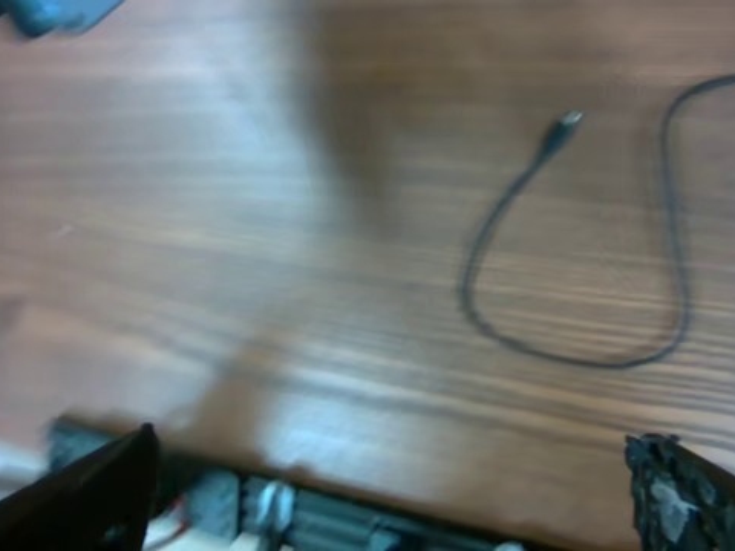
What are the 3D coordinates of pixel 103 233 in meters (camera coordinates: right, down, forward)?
(-0.266, -0.043, 0.517)

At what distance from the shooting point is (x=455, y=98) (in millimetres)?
378

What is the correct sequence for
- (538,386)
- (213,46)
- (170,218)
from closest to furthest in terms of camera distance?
(538,386) → (213,46) → (170,218)

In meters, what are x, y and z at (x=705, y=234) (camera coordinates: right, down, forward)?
(0.231, -0.028, 0.324)

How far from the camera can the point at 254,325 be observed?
0.46 m

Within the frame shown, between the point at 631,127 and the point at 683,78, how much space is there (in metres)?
0.04

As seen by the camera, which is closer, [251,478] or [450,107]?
[450,107]

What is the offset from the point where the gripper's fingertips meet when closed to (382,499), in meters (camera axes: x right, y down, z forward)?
(0.008, 0.160, 0.336)

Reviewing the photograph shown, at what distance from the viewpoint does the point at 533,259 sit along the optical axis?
36.6 centimetres

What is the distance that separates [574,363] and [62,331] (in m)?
0.52

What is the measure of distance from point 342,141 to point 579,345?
248mm

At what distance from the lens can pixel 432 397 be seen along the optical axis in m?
0.41

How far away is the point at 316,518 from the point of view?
43.4 centimetres

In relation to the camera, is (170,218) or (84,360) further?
(84,360)

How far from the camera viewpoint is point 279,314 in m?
0.45

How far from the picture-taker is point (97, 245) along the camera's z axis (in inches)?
20.54

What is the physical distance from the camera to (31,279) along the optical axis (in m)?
0.56

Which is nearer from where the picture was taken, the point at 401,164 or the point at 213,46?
the point at 401,164

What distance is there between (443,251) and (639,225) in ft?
0.47

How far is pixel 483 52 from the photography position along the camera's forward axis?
0.37m

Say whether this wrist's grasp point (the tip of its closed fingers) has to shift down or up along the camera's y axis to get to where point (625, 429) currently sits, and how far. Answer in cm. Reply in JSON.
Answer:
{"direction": "down", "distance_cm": 7.9}

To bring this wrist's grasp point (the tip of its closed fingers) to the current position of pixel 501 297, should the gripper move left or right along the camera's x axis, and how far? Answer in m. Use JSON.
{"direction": "right", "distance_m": 0.098}

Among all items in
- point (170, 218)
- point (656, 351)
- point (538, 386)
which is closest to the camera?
point (656, 351)

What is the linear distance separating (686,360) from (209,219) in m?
0.41

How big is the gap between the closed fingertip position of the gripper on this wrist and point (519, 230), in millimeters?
303

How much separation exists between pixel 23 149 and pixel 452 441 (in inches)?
21.00

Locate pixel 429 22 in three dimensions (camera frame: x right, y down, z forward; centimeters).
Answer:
(4.9, -19.6, 38.0)
